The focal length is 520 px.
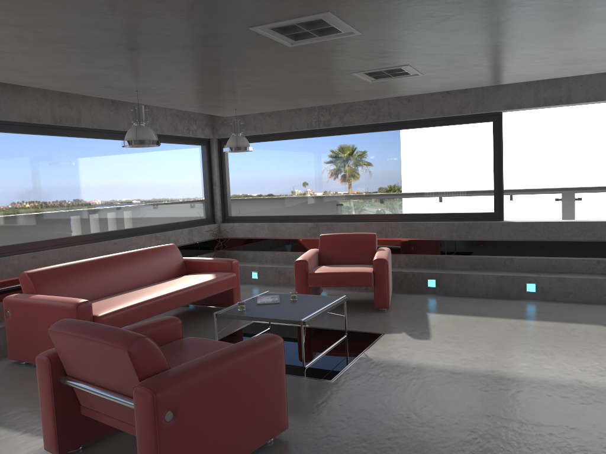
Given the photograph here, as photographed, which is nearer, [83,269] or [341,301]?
[341,301]

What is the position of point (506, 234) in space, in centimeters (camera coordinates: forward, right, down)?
(715, 277, 10)

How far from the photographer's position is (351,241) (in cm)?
724

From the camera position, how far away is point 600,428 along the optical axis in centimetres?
331

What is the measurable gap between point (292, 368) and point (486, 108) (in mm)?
4573

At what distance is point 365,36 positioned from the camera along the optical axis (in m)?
3.72

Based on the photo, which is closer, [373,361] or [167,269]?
[373,361]

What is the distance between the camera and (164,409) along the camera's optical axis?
2.59 m

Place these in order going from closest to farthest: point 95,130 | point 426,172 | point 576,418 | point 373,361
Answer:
point 576,418, point 373,361, point 95,130, point 426,172

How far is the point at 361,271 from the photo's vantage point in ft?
21.1

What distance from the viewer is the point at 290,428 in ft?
11.5

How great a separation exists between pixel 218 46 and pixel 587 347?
4.15m

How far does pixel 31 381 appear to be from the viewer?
461 centimetres

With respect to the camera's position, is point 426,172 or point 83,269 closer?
point 83,269

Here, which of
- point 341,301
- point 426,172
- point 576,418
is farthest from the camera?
point 426,172

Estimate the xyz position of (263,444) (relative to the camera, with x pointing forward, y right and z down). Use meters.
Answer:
(3.21, -0.24, 1.33)

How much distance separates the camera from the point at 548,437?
10.6ft

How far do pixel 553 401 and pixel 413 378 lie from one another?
1.04 metres

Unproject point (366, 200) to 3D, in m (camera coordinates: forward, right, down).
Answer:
(8.20, 0.99, -0.41)

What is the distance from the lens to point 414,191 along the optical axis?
7.85 m

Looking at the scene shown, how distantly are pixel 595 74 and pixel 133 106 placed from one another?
5515 mm

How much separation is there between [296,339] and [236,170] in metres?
4.45

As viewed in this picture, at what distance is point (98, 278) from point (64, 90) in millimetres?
2021
